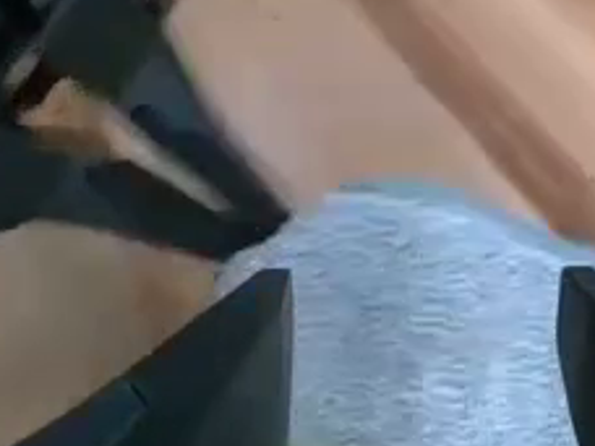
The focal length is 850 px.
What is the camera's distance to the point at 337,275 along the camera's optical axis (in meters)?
0.198

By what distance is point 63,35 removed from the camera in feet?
0.547

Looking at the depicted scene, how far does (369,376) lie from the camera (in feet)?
0.619

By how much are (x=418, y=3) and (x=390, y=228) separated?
3.56 inches

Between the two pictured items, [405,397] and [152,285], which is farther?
[152,285]

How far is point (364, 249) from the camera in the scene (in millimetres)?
199

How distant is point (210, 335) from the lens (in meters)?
0.085

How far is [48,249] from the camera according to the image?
25.7cm

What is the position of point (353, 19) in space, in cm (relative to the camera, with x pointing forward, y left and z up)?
(26.3, -1.8, 6.4)

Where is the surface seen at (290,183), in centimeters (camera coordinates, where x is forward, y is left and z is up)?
(23.9, 0.1, 1.1)

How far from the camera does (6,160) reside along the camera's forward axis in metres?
0.170

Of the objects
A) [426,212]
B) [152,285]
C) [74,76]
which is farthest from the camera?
[152,285]

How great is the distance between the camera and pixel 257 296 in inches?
3.75

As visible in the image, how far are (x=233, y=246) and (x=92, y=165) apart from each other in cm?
3.8

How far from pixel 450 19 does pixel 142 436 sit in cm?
20.8

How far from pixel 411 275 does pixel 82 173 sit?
7.6 cm

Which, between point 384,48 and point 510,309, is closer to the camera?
point 510,309

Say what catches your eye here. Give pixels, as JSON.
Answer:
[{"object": "towel", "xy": [551, 369]}]
